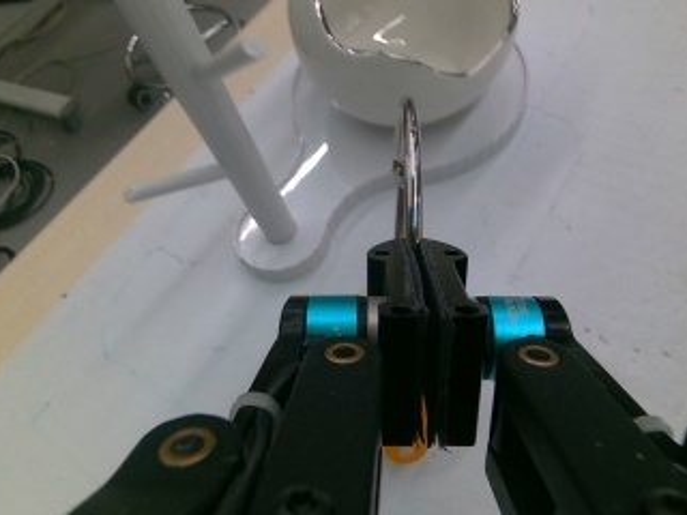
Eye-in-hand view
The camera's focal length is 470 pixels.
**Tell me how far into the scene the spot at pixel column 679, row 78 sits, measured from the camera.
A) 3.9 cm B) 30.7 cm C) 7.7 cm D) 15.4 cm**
B

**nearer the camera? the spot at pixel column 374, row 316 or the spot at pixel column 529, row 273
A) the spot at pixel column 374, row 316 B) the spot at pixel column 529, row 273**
A

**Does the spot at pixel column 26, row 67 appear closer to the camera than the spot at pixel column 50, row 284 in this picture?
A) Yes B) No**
B

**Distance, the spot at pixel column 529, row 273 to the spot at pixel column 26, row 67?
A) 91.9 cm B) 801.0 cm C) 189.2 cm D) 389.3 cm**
C

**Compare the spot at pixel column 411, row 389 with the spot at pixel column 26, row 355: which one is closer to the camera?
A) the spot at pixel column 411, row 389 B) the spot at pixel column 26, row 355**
A

